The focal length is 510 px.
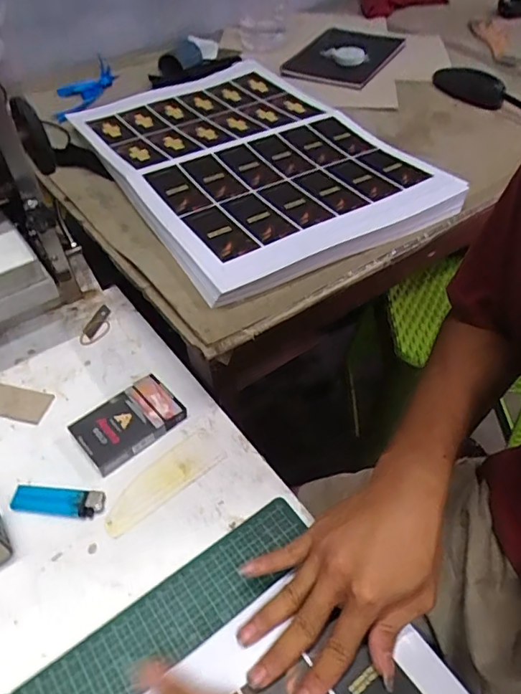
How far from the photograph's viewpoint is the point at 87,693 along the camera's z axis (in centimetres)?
36.0

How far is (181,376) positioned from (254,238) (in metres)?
0.168

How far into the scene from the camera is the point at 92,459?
1.548 ft

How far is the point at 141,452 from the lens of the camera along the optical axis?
485 millimetres

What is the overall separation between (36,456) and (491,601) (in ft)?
1.552

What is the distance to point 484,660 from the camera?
45.5cm

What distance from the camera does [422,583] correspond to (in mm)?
341

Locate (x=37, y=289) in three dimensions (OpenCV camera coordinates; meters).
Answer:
(-0.230, -0.060, 0.523)

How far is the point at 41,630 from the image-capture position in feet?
1.270

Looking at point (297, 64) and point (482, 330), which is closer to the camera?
point (482, 330)

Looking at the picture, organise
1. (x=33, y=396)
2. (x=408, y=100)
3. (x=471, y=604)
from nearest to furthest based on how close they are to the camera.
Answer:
(x=471, y=604), (x=33, y=396), (x=408, y=100)

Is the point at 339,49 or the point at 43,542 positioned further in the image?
the point at 339,49

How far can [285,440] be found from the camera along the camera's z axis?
4.472ft

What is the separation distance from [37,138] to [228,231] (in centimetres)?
28.1

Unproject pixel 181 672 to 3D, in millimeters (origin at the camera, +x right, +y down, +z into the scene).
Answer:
(-55, 226, 352)

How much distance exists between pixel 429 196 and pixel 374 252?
0.099 m

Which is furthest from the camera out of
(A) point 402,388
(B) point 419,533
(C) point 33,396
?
(A) point 402,388

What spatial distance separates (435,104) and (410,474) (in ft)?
2.143

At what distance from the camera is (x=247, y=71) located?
0.821 meters

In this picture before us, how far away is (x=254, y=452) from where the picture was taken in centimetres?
48.6

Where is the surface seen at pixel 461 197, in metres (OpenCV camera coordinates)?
(0.229, -0.171, 0.580)

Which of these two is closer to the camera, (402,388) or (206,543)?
(206,543)

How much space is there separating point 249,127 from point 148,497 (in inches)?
19.47
